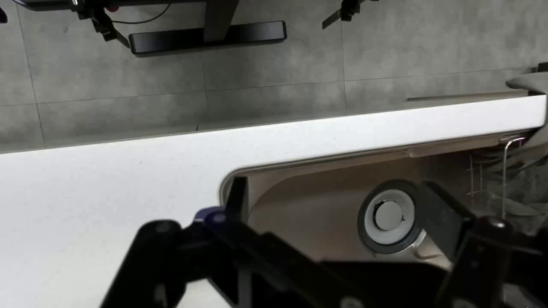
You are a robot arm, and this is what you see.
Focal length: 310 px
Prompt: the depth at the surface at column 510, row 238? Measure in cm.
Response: 10.9

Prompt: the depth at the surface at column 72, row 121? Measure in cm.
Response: 108.4

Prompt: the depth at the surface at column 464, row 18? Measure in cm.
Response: 137.0

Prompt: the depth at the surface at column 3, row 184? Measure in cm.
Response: 37.6

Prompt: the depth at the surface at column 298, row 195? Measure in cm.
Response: 67.9

